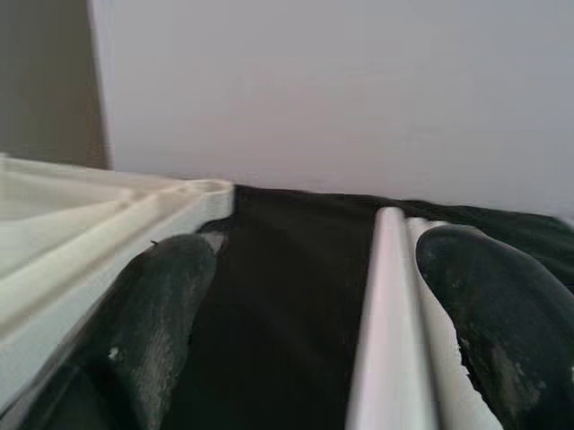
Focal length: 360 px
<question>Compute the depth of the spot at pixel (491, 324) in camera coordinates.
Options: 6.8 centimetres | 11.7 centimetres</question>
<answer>6.8 centimetres</answer>
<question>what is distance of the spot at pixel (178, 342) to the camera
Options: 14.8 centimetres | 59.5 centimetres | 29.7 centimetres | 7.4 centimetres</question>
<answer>7.4 centimetres</answer>
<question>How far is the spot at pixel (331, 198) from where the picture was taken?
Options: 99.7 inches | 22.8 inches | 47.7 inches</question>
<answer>22.8 inches</answer>
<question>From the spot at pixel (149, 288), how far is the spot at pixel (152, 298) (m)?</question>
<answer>0.002 metres.</answer>
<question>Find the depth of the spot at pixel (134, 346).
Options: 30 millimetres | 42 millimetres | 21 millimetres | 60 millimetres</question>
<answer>60 millimetres</answer>
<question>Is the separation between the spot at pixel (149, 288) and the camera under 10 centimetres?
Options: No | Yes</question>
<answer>Yes</answer>
